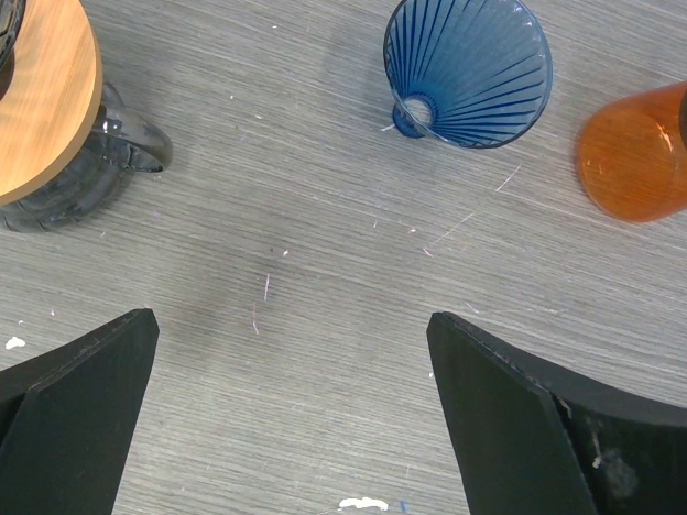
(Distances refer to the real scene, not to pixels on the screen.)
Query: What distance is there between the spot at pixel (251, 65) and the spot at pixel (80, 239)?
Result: My estimate is 0.157 metres.
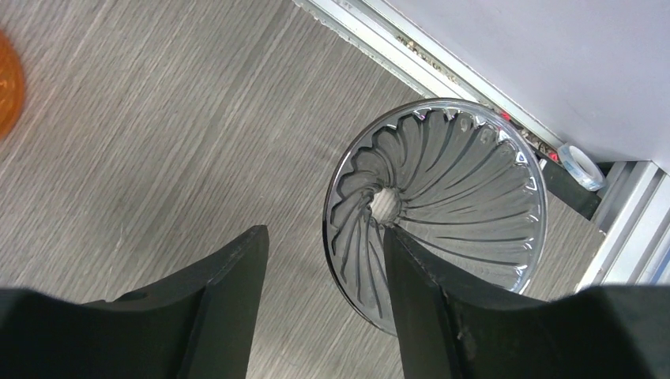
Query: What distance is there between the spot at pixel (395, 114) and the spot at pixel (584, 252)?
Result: My estimate is 0.230 metres.
